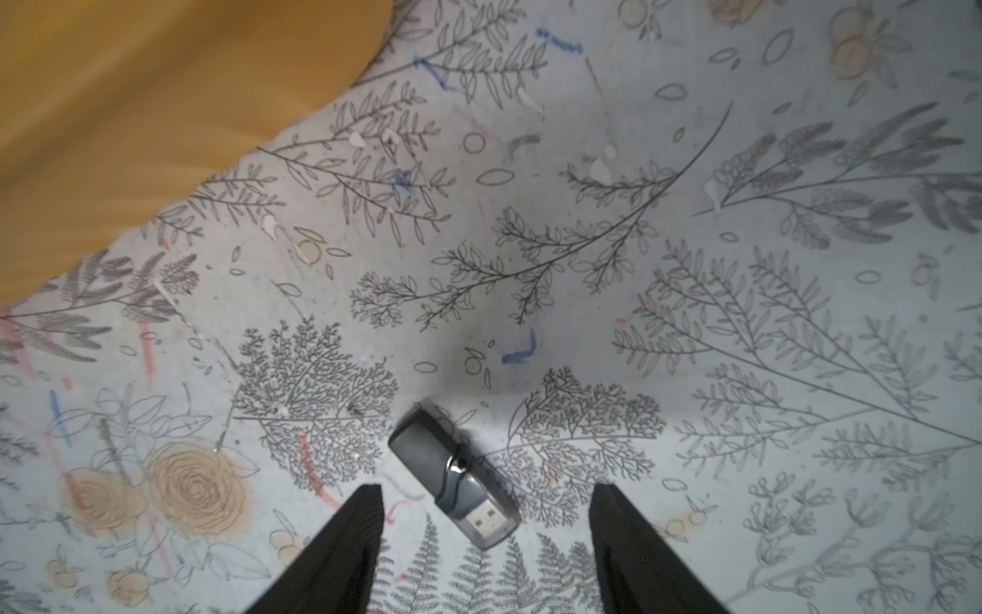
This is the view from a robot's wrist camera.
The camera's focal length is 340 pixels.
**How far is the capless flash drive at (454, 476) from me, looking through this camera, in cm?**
That's 11.9 centimetres.

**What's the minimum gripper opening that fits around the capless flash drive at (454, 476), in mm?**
Close to 20 millimetres.

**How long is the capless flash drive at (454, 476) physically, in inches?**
2.2 inches, roughly.

